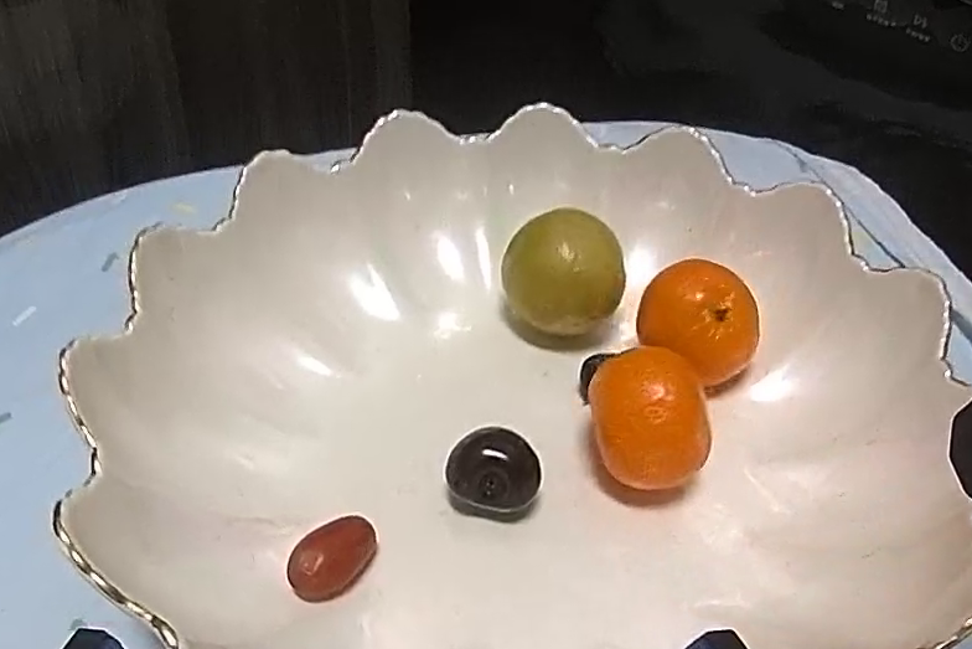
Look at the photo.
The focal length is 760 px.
> To push the white scalloped bowl at pixel <299, 367> off the farther of the photo's left and right edges, which side of it do I poke, left or right?
Options: left | right
left
> If a printed copy of the photo were rotated by 180 degrees twice, where would the white scalloped bowl at pixel <299, 367> be, left or right?
Options: left | right
left
